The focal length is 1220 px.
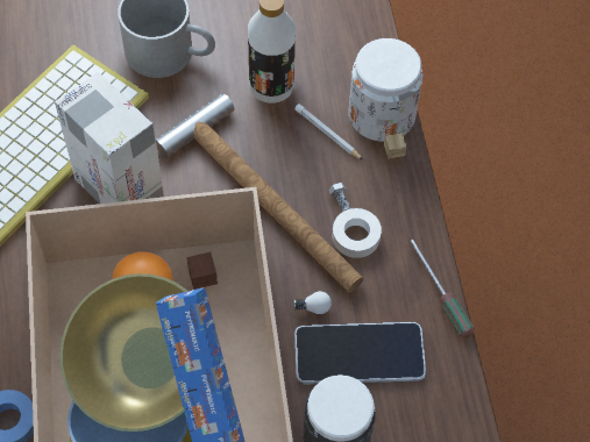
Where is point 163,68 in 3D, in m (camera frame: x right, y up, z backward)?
(-0.172, 0.200, -1.602)

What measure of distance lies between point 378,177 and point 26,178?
0.439 metres

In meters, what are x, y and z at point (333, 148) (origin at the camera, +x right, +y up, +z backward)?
(0.049, 0.093, -1.570)

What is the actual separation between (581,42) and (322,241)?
3.919 ft

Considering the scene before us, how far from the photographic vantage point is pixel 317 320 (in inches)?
57.07

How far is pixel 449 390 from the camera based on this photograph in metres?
1.409

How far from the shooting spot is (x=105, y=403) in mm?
1321

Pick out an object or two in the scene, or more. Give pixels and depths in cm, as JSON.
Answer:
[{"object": "bolt", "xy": [340, 195], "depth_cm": 151.8}, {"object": "jar", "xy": [385, 88], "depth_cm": 147.9}]

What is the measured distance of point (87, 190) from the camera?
5.000ft

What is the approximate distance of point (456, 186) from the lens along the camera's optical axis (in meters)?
2.292

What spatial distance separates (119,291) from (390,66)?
0.437 m

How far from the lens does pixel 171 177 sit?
1.544m

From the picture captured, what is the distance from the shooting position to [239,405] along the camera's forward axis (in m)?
1.392

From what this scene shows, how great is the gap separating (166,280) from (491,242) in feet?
3.454

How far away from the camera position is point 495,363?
2116 mm

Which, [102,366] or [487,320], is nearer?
[102,366]

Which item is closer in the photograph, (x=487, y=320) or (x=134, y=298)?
(x=134, y=298)
